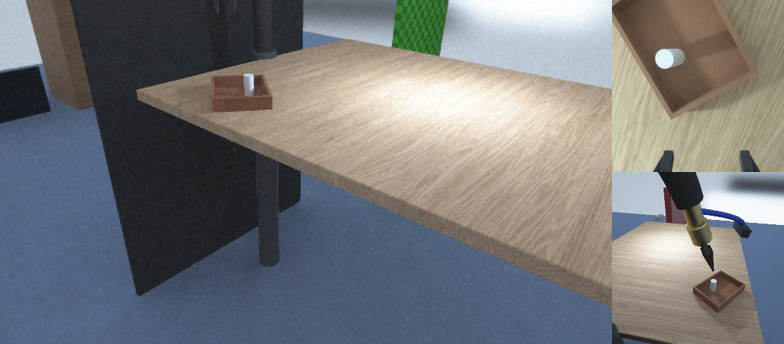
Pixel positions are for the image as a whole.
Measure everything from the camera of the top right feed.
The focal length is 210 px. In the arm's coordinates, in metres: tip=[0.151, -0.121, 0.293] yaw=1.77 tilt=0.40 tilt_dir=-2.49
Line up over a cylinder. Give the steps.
Cylinder: pixel (670, 58)
Spot straight below the gripper: (729, 89)
Offset right in the picture ≈ -0.074 m
Offset up in the picture ≈ 0.051 m
Picture right, in the arm's axes = (cos(yaw), sin(yaw)) = (cos(1.77), sin(1.77)) = (-0.198, 0.980)
Picture up, in the arm's axes = (-sin(yaw), cos(yaw)) = (-0.980, -0.198)
Move = offset right × picture right + offset up × picture up = -0.074 × (-0.198, 0.980) + 0.051 × (-0.980, -0.198) = (-0.035, -0.083) m
New position = tip + move = (0.151, -0.121) + (-0.035, -0.083) = (0.116, -0.204) m
Distance to move = √((-0.035)² + (-0.083)²) = 0.090 m
Lined up before moving (within 0.02 m)? 0.090 ≥ 0.02, so no
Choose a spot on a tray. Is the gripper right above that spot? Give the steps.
Tray: pixel (689, 36)
Spot straight below the gripper: (729, 89)
Offset right in the picture ≈ -0.062 m
Offset up in the picture ≈ 0.080 m
Picture right, in the arm's axes = (cos(yaw), sin(yaw)) = (cos(1.77), sin(1.77)) = (-0.198, 0.980)
Picture up, in the arm's axes = (-sin(yaw), cos(yaw)) = (-0.980, -0.198)
Move = offset right × picture right + offset up × picture up = -0.062 × (-0.198, 0.980) + 0.080 × (-0.980, -0.198) = (-0.066, -0.077) m
New position = tip + move = (0.151, -0.121) + (-0.066, -0.077) = (0.085, -0.198) m
Distance to move = √((-0.066)² + (-0.077)²) = 0.101 m
Lined up (within 0.02 m)? 0.101 ≥ 0.02, so no
